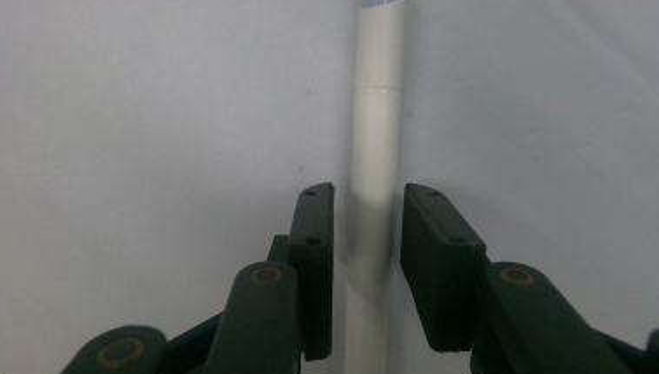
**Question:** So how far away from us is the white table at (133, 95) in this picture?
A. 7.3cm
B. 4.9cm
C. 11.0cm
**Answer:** C

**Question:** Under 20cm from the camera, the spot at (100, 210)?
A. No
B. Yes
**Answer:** B

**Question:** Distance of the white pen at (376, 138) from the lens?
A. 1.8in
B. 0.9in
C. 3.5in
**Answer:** C

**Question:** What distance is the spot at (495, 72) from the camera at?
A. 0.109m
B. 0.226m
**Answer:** A

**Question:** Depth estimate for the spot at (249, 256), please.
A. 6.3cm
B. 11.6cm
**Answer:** B

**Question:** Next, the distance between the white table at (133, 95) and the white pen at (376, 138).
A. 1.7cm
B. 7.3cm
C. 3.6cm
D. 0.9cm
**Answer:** B

